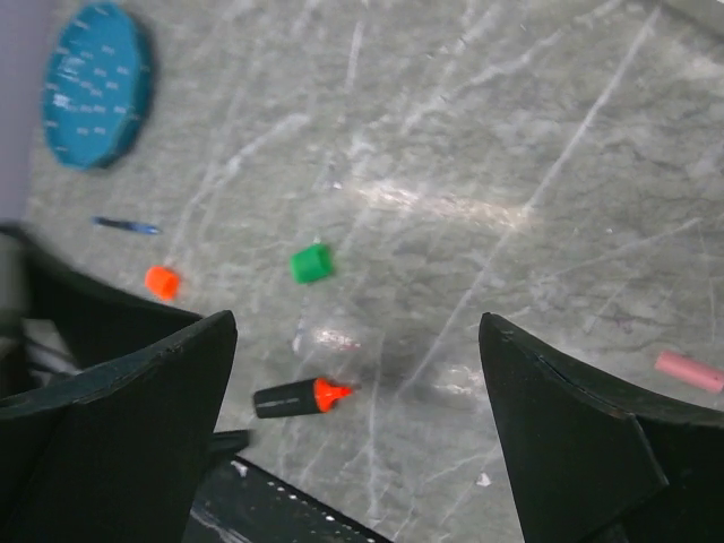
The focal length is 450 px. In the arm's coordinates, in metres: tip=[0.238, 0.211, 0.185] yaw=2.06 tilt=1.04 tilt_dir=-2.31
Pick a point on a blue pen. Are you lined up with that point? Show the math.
Blue pen: pixel (125, 225)
Spot straight below the gripper: (495, 312)
Error right in the image ~ -0.407 m
Error up in the image ~ 0.092 m
Image right, in the arm's axes = (cos(yaw), sin(yaw)) = (cos(2.06), sin(2.06)) = (-0.470, 0.883)
Image up, in the arm's axes = (-sin(yaw), cos(yaw)) = (-0.883, -0.470)
Move = error right * image right + error up * image up = -0.407 * (-0.470, 0.883) + 0.092 * (-0.883, -0.470) = (0.110, -0.403) m
Goal = tip + move = (0.238, 0.211) + (0.110, -0.403) = (0.348, -0.192) m
Distance to move = sqrt(0.110**2 + (-0.403)**2) = 0.418 m
Lined up (within 0.02 m)? 0.418 >= 0.02, so no
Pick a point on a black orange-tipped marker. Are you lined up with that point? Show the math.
Black orange-tipped marker: pixel (310, 396)
Spot straight below the gripper: (495, 312)
Error right in the image ~ -0.140 m
Error up in the image ~ -0.067 m
Image right, in the arm's axes = (cos(yaw), sin(yaw)) = (cos(2.06), sin(2.06)) = (-0.470, 0.883)
Image up, in the arm's axes = (-sin(yaw), cos(yaw)) = (-0.883, -0.470)
Move = error right * image right + error up * image up = -0.140 * (-0.470, 0.883) + (-0.067) * (-0.883, -0.470) = (0.125, -0.092) m
Goal = tip + move = (0.238, 0.211) + (0.125, -0.092) = (0.363, 0.119) m
Distance to move = sqrt(0.125**2 + (-0.092)**2) = 0.155 m
Lined up (within 0.02 m)? 0.155 >= 0.02, so no
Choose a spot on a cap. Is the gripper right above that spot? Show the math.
Cap: pixel (162, 279)
Spot straight below the gripper: (495, 312)
Error right in the image ~ -0.330 m
Error up in the image ~ 0.029 m
Image right, in the arm's axes = (cos(yaw), sin(yaw)) = (cos(2.06), sin(2.06)) = (-0.470, 0.883)
Image up, in the arm's axes = (-sin(yaw), cos(yaw)) = (-0.883, -0.470)
Move = error right * image right + error up * image up = -0.330 * (-0.470, 0.883) + 0.029 * (-0.883, -0.470) = (0.129, -0.305) m
Goal = tip + move = (0.238, 0.211) + (0.129, -0.305) = (0.367, -0.094) m
Distance to move = sqrt(0.129**2 + (-0.305)**2) = 0.331 m
Lined up (within 0.02 m)? 0.331 >= 0.02, so no
